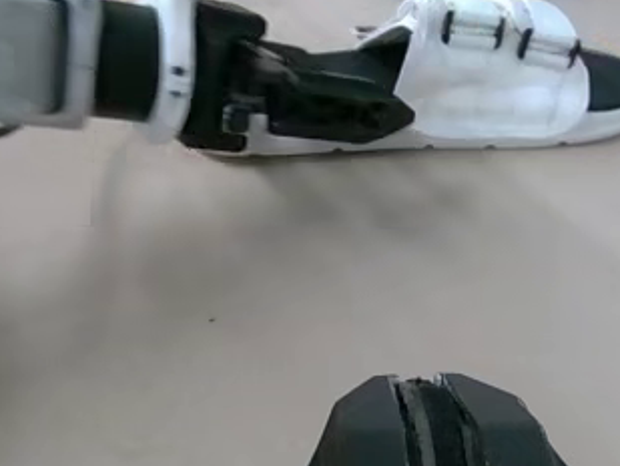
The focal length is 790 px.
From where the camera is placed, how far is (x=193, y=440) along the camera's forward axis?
25.8 cm

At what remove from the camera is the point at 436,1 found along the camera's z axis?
0.393 metres

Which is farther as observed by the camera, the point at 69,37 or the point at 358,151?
the point at 358,151

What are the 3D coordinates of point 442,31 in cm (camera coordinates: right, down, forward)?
(6.5, -9.7, 39.5)

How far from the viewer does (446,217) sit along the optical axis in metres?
0.363

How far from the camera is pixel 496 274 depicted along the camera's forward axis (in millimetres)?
327

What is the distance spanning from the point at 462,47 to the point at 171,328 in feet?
0.671

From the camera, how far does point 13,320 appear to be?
31.7cm

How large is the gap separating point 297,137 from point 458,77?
9.5cm

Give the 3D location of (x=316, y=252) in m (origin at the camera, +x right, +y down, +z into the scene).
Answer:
(0.003, 0.009, 0.346)

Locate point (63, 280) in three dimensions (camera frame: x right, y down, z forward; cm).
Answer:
(-10.3, 2.0, 33.7)

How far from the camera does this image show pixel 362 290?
322 mm

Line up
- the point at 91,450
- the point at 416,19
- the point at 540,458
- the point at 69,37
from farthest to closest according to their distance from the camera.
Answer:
the point at 416,19 > the point at 69,37 > the point at 91,450 > the point at 540,458

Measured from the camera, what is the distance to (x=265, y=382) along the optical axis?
11.03 inches

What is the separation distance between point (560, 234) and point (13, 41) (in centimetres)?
23.7

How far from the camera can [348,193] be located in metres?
0.385

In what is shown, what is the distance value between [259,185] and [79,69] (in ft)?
0.347

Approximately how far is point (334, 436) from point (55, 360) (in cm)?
24.6

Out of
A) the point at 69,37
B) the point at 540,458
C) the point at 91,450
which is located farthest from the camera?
the point at 69,37

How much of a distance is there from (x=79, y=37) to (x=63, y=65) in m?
0.012

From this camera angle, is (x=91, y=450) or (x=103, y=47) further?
(x=103, y=47)

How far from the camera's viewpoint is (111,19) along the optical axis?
1.066ft

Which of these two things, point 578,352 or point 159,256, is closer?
point 578,352
